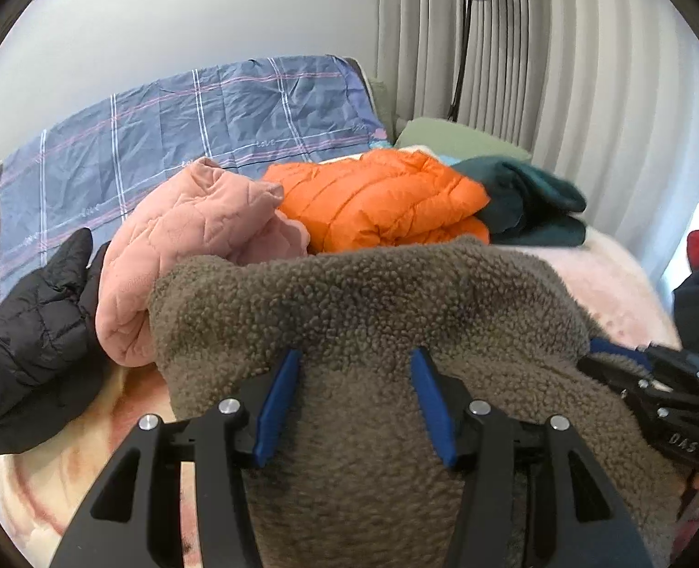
If I'm looking through this camera, how far away is the folded orange puffer jacket at (x=378, y=201), in mm? 294 millimeters from the camera.
Does the camera see the blue plaid sheet at (x=190, y=122) at a greater distance than the point at (x=158, y=208)? Yes or no? yes
Under 110 millimeters from the camera, the pink quilted jacket at (x=199, y=228)? Yes or no? no
Report the depth value at the brown fleece garment at (x=360, y=302). (Unit: mm) 122 millimeters, roughly.
What's the depth of the point at (x=527, y=334) in this frame, in mm? It's 119 millimeters away.
The point at (x=354, y=435) — depth, in mm? Roughly 91 millimeters from the viewpoint.
